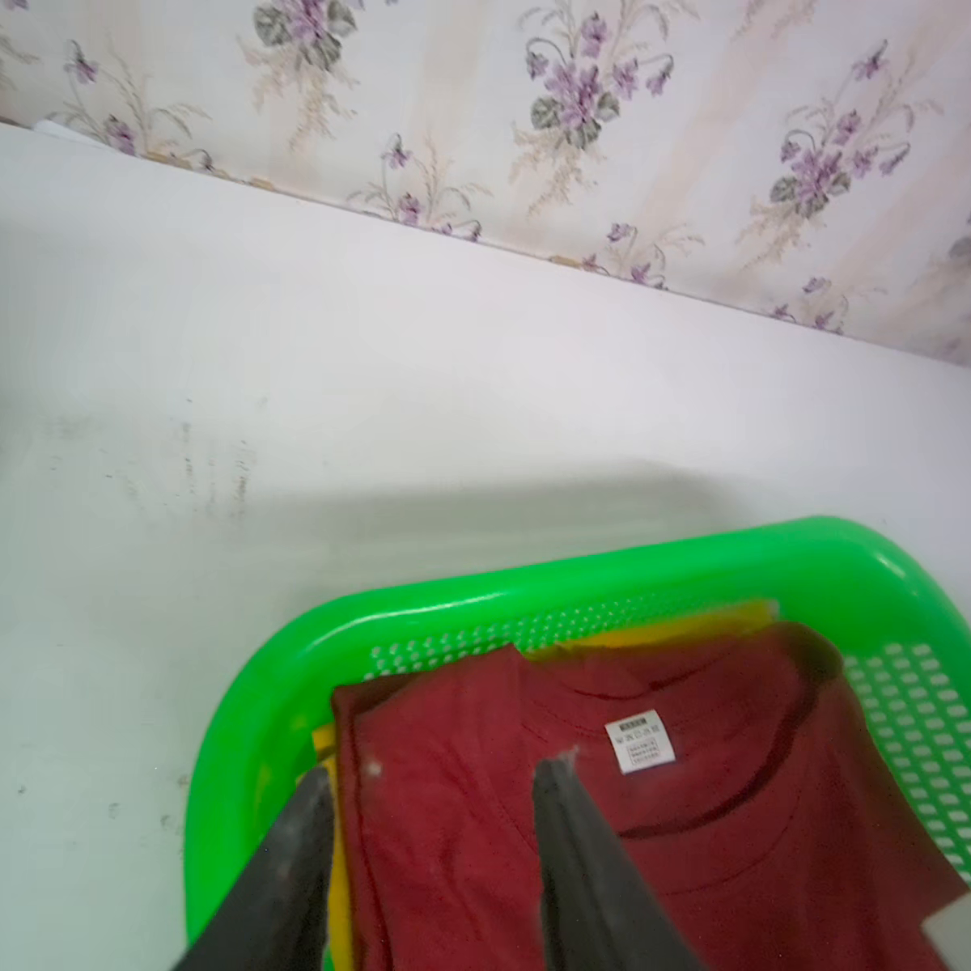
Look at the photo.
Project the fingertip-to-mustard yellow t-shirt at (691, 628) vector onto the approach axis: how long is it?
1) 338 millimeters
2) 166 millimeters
2)
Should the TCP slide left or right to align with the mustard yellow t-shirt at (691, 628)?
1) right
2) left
1)
